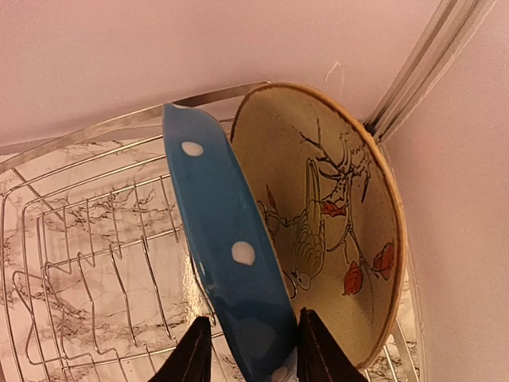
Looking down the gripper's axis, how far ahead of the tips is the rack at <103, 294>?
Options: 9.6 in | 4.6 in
4.6 in
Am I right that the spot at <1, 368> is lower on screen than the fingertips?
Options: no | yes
yes
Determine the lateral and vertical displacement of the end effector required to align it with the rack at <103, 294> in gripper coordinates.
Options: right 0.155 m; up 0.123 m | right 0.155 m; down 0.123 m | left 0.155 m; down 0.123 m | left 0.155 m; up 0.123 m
left 0.155 m; down 0.123 m
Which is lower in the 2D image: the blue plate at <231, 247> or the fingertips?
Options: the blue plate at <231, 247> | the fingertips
the fingertips
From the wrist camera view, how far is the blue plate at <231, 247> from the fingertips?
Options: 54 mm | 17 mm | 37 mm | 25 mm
37 mm
